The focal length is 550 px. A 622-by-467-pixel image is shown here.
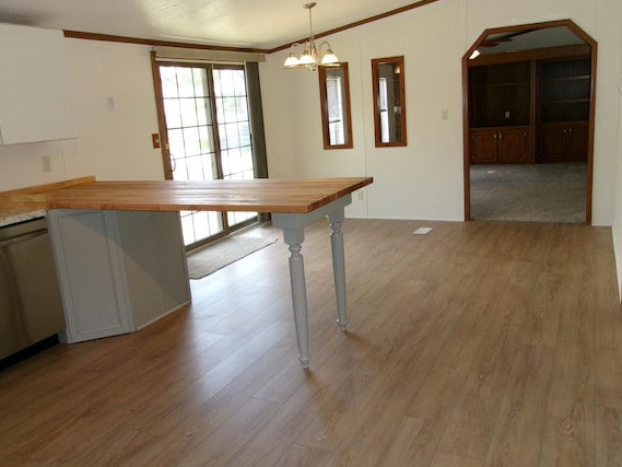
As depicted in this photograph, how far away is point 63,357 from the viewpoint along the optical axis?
3428 millimetres

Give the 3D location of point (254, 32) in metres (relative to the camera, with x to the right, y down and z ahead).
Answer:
(-0.59, -2.08, 5.67)

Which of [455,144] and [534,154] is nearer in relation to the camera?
[455,144]

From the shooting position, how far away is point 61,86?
3799 mm

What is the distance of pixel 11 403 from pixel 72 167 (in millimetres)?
2075

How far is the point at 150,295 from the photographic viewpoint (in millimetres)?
3893

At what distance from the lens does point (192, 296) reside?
443cm

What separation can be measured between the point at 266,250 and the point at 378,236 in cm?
123

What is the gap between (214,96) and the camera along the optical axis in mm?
6069

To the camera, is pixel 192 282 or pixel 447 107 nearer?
pixel 192 282

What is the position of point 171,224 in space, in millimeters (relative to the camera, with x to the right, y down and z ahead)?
(-1031, -65, 4047)

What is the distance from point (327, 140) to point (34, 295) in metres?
4.32

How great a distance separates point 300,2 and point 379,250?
7.85ft

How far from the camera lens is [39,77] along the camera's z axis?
364cm

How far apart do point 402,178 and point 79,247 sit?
410 cm

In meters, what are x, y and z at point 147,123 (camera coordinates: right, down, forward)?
(-1.54, -1.04, 5.14)

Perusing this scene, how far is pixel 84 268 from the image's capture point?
140 inches

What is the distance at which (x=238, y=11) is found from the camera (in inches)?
184

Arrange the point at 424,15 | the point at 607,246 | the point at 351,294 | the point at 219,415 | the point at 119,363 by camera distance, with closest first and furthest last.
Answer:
the point at 219,415, the point at 119,363, the point at 351,294, the point at 607,246, the point at 424,15

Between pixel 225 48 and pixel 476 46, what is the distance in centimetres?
272

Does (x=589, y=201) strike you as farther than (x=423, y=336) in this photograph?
Yes

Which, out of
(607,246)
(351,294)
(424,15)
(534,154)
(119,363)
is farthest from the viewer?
(534,154)

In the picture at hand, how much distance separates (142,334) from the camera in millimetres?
3720
